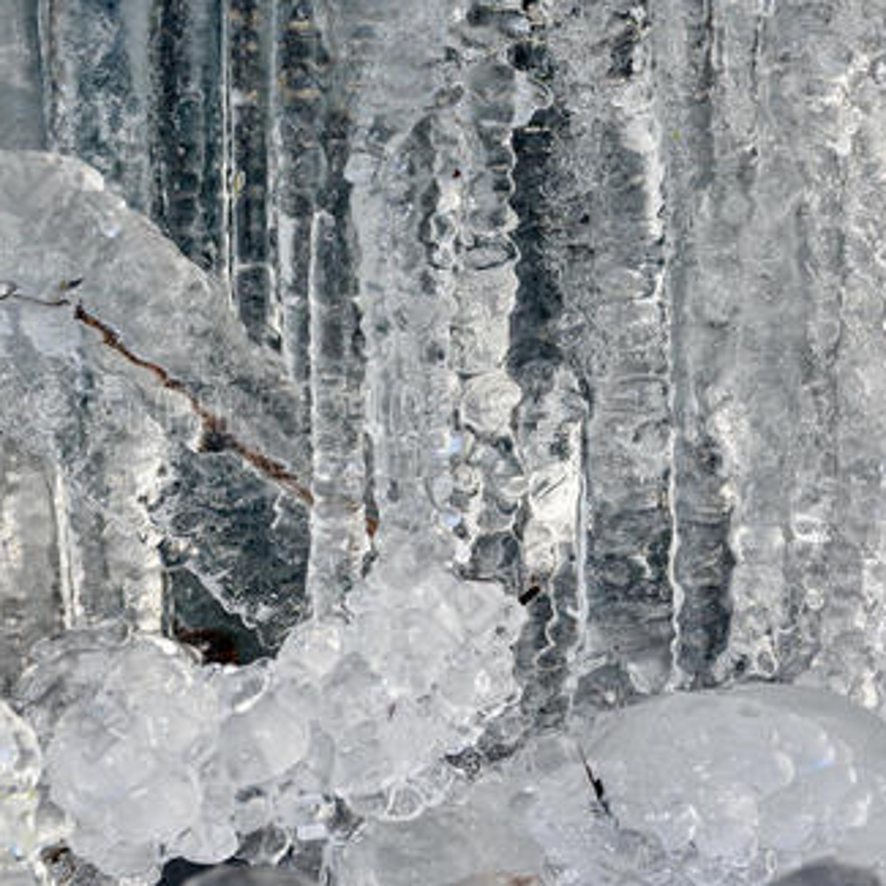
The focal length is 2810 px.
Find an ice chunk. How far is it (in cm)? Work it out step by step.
Location: (268, 723)
Opposite edges: (50, 778), (508, 658)
Size in the image = √((508 - 50)² + (778 - 658)²) = 473 px
Actual size ≈ 14.2 cm
Depth = focal length · actual size / size in the image = 2810 · 14.2 / 473 = 84.4 cm
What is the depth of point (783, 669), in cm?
93.0
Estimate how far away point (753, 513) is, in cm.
92.4
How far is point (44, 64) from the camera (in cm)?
86.7
